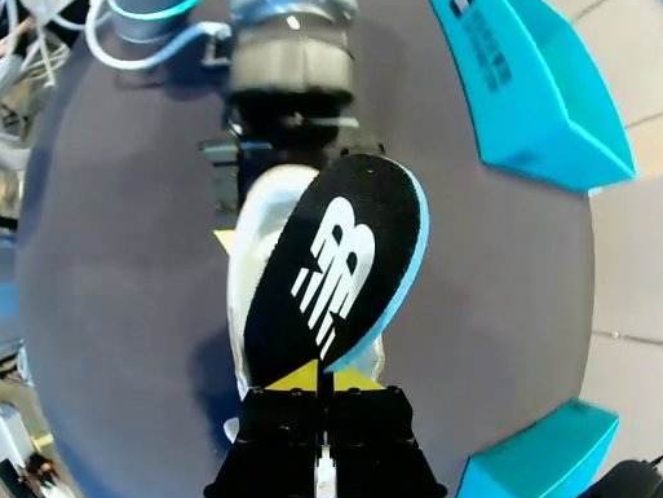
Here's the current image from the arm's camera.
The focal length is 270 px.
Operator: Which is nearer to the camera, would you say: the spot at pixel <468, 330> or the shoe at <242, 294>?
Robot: The shoe at <242, 294>, I think.
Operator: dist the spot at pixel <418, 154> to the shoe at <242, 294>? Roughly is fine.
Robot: I get 235 mm.
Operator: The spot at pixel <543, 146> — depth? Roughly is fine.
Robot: Around 218 mm.
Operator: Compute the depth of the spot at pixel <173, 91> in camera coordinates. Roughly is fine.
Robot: The depth is 235 mm.
